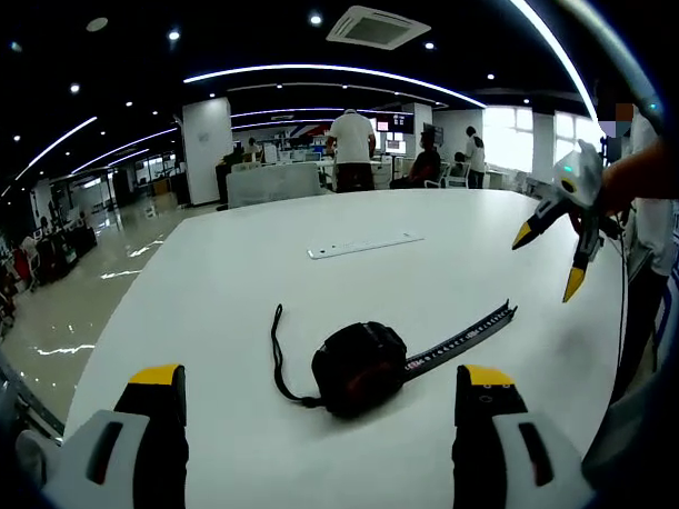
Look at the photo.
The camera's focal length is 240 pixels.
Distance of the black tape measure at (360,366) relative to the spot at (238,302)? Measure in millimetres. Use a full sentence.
Taking depth into account, the spot at (238,302) and the black tape measure at (360,366) are 261 mm apart.
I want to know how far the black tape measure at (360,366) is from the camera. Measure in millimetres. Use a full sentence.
The camera sees the black tape measure at (360,366) at a depth of 172 mm.
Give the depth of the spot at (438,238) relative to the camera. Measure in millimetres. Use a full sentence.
The range from the camera to the spot at (438,238) is 596 mm.
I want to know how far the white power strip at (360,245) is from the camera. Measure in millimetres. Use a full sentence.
Seen from the camera, the white power strip at (360,245) lies at a depth of 558 mm.
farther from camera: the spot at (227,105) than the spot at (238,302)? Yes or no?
Yes.
